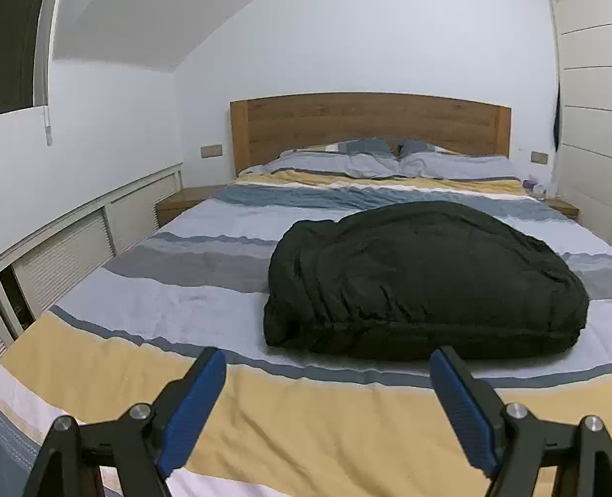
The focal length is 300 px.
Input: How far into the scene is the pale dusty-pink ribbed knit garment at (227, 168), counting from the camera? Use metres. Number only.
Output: Pale dusty-pink ribbed knit garment not visible
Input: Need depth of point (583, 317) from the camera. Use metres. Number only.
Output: 0.33
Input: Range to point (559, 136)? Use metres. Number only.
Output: 1.50
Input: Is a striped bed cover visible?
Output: Yes
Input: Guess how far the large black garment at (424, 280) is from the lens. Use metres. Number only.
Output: 0.41
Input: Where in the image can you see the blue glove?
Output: Blue glove not visible
